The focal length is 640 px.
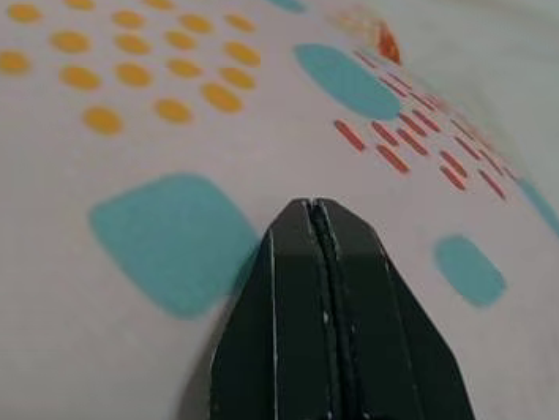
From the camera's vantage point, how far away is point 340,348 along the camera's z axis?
0.246ft

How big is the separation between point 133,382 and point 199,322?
0.041ft

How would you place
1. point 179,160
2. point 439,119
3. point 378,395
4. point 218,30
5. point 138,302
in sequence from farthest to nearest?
point 439,119, point 218,30, point 179,160, point 138,302, point 378,395

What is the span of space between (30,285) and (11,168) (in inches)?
0.88

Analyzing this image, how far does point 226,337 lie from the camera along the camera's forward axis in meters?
0.078

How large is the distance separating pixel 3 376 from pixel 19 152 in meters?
0.038

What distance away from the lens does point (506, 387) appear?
115mm

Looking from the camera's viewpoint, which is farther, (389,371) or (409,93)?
(409,93)

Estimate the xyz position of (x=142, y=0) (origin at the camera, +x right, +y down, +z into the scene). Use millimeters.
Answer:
(-33, -50, 147)

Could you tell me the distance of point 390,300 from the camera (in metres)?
0.080

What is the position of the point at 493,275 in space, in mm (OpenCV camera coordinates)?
(44, 13, 135)

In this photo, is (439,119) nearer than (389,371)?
No

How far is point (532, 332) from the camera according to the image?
130 millimetres

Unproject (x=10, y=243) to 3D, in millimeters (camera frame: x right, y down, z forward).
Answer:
(-39, 5, 93)

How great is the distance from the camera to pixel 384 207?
132mm

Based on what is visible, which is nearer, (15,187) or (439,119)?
(15,187)

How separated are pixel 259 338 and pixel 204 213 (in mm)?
35

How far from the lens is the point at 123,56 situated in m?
0.128

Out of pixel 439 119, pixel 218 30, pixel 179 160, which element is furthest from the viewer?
pixel 439 119

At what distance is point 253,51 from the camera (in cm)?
15.1

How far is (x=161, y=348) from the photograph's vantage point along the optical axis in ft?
0.293

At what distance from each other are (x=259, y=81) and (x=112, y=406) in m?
0.081
